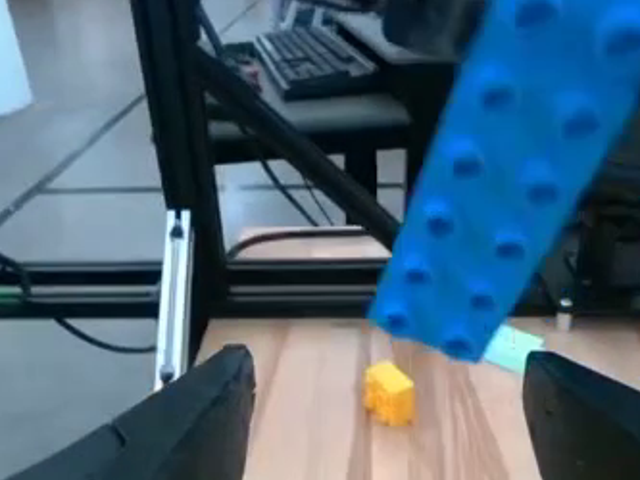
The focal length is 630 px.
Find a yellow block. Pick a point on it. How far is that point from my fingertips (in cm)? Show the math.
Where the fingertips would meet: at (392, 374), depth ≈ 10.9 cm
Yellow block: at (389, 386), depth ≈ 43.1 cm
Ahead = object depth - fingertip depth = 43.1 - 10.9 = 32.2 cm
Right of the fingertips ≈ 2.9 cm
Down from the fingertips ≈ 6.3 cm
Distance = sqrt(ahead^2 + right^2 + down^2) = sqrt(32.2^2 + 2.9^2 + 6.3^2) = 32.9 cm
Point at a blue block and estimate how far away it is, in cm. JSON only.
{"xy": [581, 27], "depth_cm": 10.3}
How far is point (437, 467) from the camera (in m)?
0.406
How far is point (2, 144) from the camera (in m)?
3.501
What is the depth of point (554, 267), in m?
0.565
